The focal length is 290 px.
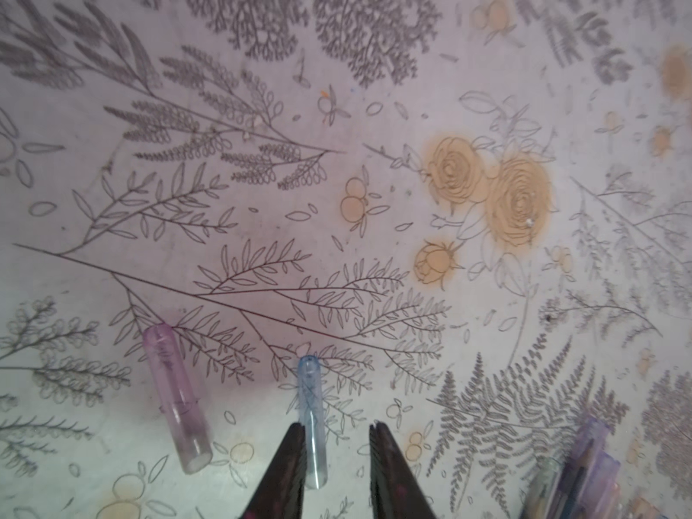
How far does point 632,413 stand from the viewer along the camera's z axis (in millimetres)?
191

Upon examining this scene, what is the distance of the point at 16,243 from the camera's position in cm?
8.2

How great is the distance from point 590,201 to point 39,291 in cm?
24.0

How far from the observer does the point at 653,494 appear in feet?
0.679

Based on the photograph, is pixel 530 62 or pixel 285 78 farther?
pixel 530 62

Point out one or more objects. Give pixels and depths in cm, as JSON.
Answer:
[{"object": "pink cap", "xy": [174, 395], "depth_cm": 9.4}]

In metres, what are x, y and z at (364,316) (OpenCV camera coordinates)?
(0.008, 0.023, 0.120)

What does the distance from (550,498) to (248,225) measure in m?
0.220

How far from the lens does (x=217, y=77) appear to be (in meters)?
0.097

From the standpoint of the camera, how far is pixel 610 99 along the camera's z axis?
16.2 cm

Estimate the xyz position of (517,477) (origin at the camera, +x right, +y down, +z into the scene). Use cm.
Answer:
(9.4, 11.3, 15.8)

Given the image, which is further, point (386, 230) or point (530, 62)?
point (530, 62)

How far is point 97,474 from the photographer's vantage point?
9.1 cm

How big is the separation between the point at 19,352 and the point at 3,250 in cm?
2.8

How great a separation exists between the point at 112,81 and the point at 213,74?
0.094 feet

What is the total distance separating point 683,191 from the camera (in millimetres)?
190

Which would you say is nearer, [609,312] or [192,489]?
[192,489]

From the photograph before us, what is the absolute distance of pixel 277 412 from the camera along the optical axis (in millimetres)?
110
